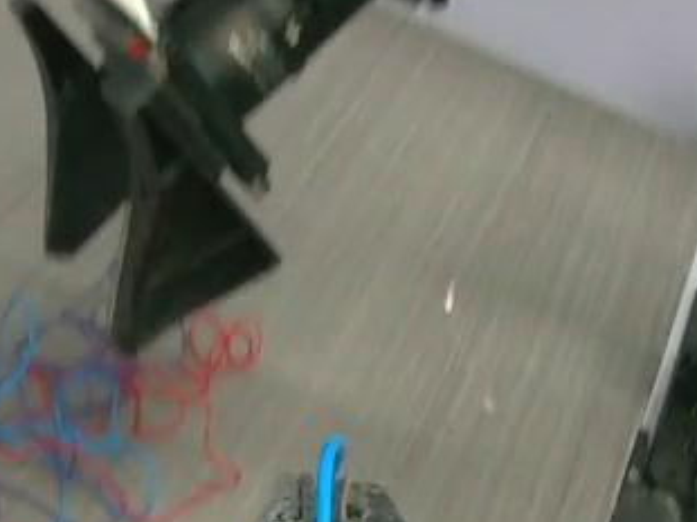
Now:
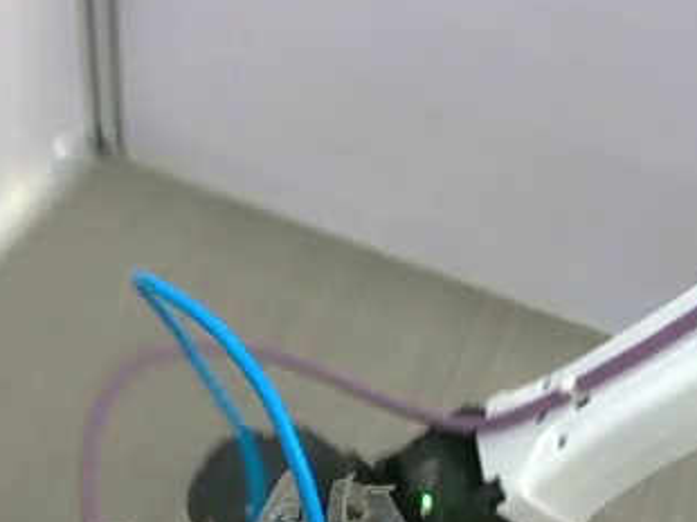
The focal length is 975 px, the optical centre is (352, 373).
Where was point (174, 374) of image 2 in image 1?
hidden
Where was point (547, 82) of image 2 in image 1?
out of view
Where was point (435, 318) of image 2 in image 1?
[347, 39]
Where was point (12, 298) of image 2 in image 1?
out of view
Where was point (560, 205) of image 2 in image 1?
out of view
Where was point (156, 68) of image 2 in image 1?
out of view
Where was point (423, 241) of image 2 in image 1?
out of view
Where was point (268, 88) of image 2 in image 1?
out of view
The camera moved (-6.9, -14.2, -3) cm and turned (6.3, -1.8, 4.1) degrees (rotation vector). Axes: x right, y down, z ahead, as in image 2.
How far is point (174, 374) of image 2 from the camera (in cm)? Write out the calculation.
Same point in image 1: hidden, so can't triangulate
Depth by eye ≈ 79.8 cm
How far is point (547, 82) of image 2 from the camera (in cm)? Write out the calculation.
Same point in image 1: out of view, so can't triangulate
Depth by eye ≈ 81.0 cm
